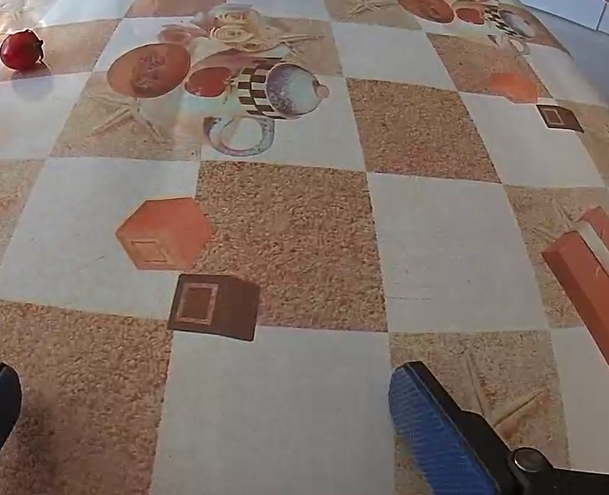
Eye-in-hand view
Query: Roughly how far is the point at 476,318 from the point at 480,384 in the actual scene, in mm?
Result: 22mm
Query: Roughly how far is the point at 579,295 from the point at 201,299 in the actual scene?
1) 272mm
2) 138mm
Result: 2
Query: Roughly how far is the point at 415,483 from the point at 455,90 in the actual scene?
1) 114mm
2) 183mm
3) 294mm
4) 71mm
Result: 2
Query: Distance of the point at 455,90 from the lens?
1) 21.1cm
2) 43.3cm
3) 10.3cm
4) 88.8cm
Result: 1
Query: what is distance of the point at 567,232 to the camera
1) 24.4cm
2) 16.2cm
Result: 2
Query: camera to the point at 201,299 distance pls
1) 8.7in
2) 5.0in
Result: 2
